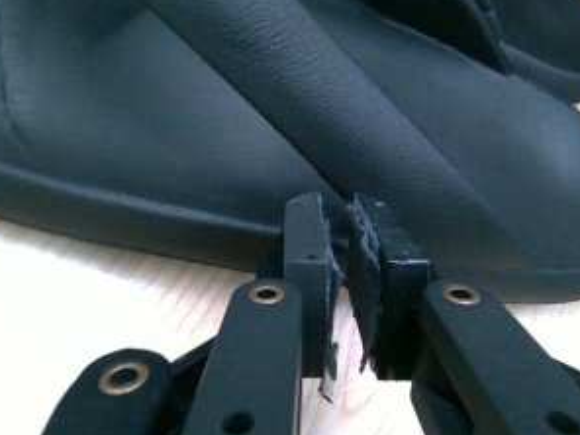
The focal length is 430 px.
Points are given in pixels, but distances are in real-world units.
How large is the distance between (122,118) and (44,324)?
0.056 meters

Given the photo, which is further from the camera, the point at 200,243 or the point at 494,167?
the point at 494,167

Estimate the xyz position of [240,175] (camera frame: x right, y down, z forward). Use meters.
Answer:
(-0.012, -0.010, 0.099)

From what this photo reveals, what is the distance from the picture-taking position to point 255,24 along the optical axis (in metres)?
0.077

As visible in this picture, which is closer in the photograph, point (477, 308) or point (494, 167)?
point (477, 308)

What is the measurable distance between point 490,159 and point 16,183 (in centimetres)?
14.6

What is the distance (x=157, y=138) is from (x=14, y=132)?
0.093 ft

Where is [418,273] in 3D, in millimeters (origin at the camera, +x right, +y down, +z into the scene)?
(22, 10, 72)

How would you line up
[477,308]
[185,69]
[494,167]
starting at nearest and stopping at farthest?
[477,308] → [185,69] → [494,167]

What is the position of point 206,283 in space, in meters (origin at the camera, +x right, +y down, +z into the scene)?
(-0.024, 0.019, 0.124)

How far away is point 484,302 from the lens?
6.8 centimetres

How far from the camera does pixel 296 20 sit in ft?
0.257

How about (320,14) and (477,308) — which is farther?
(320,14)

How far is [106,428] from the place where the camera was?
4.9cm

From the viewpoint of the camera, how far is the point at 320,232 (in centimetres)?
8.3

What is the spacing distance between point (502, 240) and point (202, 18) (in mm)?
83

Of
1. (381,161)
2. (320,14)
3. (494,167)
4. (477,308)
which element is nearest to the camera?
(477,308)

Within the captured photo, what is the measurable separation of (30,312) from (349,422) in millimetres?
91

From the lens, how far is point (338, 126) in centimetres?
8.3

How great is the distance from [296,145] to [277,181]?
16 millimetres

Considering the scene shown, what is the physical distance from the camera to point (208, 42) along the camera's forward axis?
0.255 ft

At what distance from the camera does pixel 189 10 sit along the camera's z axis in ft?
0.256

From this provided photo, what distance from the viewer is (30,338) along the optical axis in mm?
104
